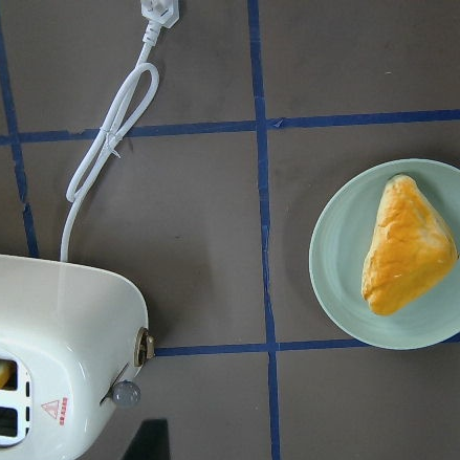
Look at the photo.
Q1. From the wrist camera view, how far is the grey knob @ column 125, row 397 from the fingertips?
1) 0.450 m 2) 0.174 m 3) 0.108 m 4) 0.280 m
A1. 4

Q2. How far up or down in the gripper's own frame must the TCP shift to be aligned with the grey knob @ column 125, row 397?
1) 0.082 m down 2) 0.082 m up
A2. 1

